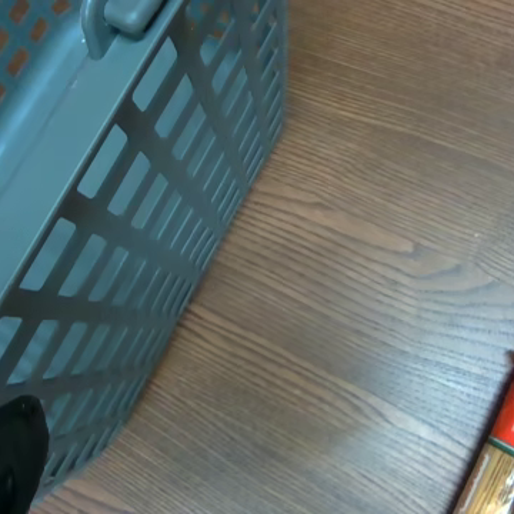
What is the projected distance from the fingertips to the grey basket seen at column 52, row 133 along the approach direction? (Unit: cm) Roughly is fine. Return JSON.
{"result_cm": 5}

Determine the lateral and vertical displacement of the end effector required to align it with the grey basket in the end effector's frame. (Unit: cm) Roughly is fine. Return JSON. Positive means right and down.
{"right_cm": -6, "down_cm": -5}

